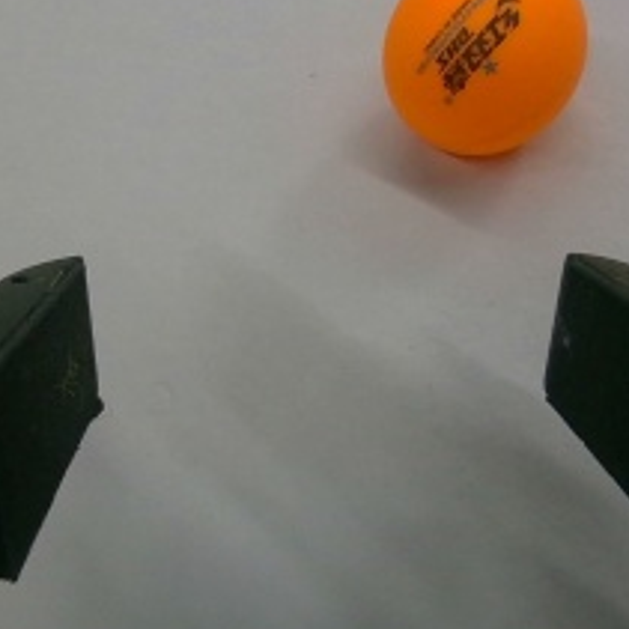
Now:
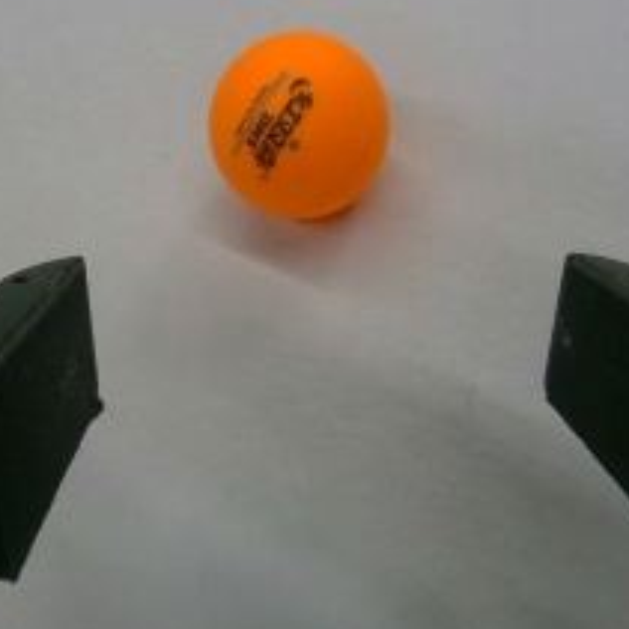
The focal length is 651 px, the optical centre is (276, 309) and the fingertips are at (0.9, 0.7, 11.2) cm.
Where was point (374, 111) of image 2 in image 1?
[572, 43]
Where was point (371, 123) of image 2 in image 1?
[566, 57]
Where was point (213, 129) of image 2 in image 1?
[390, 41]
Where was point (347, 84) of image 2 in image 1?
[550, 9]
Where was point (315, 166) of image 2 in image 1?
[500, 96]
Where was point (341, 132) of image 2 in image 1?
[535, 62]
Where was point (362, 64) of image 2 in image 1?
out of view
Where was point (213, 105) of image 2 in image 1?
[397, 14]
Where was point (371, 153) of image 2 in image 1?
[559, 91]
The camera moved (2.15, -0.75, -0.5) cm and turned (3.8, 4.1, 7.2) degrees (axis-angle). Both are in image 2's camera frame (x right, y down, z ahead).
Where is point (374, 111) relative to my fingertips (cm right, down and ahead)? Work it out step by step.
Same point in image 1: (572, 43)
Lens distortion: small
Without the rotation = (572, 43) rotated by (-3.8, -4.1, -7.2) degrees = (480, 68)
Disparity in x = 480 - 374 = 106 px
Pixels from centre = 480 - 276 = 204 px
Depth = (focal length · move right - pixels from centre · move ahead) / disparity = (651 · 2.15 - 204 · (-0.5)) / 106 = (1399.65 - (-102)) / 106 = 1501.65 / 106 = 14.2 cm
Right of the camera = (x - centre x) · depth / focal length = (374 - 276) · 14.2 / 651 = 2.1 cm
Down from the camera = (y - centre y) · depth / focal length = (111 - 309) · 14.2 / 651 = -4.3 cm
From the fingertips = (right, down, depth) - fingertips = (2.1, -4.3, 14.2) - (0.9, 0.7, 11.2) = (1.2, -5.0, 3.0) cm
Would the fingertips close on that exact spot? no
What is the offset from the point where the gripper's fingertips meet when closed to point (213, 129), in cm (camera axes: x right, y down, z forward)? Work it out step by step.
Same point in image 1: (390, 41)
Lens distortion: small
Without the rotation = (390, 41) rotated by (-3.8, -4.1, -7.2) degrees = (310, 83)
Disparity in x = 310 - 213 = 97 px
Pixels from centre = 310 - 276 = 34 px
Depth = (focal length · move right - pixels from centre · move ahead) / disparity = (651 · 2.15 - 34 · (-0.5)) / 97 = (1399.65 - (-17)) / 97 = 1416.65 / 97 = 14.6 cm
Right of the camera = (x - centre x) · depth / focal length = (213 - 276) · 14.6 / 651 = -1.4 cm
Down from the camera = (y - centre y) · depth / focal length = (129 - 309) · 14.6 / 651 = -4.0 cm
From the fingertips = (right, down, depth) - fingertips = (-1.4, -4.0, 14.6) - (0.9, 0.7, 11.2) = (-2.3, -4.7, 3.4) cm
Would the fingertips close on that exact spot? no
